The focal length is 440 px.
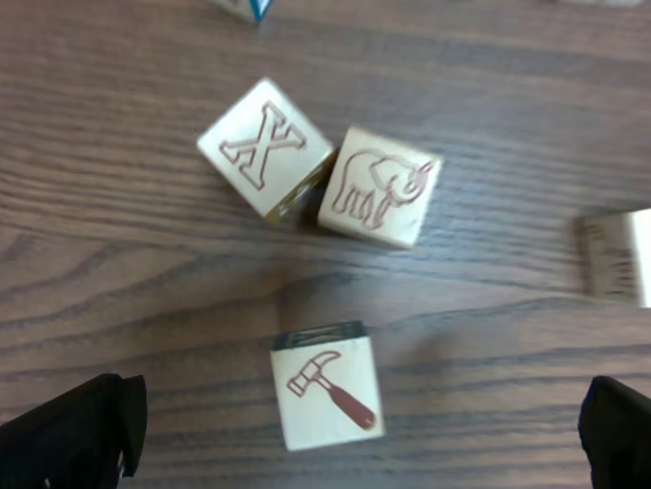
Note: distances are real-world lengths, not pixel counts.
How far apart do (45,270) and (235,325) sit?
0.072 m

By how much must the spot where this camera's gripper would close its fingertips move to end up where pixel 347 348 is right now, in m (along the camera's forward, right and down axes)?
(0.038, 0.003, -0.003)

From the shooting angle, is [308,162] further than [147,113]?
No

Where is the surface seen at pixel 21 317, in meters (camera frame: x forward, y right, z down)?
(0.164, -0.111, 0.026)

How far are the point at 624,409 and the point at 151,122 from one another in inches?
6.52

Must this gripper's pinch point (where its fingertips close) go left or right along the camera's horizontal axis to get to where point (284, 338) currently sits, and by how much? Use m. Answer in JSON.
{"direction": "left", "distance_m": 0.018}

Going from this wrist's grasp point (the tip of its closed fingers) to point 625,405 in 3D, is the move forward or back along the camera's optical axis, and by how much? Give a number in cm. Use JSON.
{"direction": "back", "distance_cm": 2.0}

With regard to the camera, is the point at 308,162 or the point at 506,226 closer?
the point at 308,162

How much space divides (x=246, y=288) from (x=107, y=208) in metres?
0.059

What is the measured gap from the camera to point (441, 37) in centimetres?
16.4

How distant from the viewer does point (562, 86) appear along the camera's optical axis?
0.163 meters

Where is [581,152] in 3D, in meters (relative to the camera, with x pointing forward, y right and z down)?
(0.162, 0.097, -0.035)

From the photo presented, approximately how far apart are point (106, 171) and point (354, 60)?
10.1 centimetres

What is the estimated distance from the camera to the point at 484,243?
0.532 ft

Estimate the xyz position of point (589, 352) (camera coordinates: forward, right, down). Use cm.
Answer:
(16.0, 9.9, 4.1)

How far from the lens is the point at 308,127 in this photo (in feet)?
0.439

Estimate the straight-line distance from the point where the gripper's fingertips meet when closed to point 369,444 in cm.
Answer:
7.8

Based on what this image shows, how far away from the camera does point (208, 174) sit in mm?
164

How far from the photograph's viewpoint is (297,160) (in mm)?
133

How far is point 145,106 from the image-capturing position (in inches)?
6.52

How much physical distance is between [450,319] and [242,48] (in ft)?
0.418

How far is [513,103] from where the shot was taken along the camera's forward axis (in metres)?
0.163

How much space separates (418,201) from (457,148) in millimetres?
44

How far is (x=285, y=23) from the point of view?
16.5 cm

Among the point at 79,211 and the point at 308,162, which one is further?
the point at 79,211
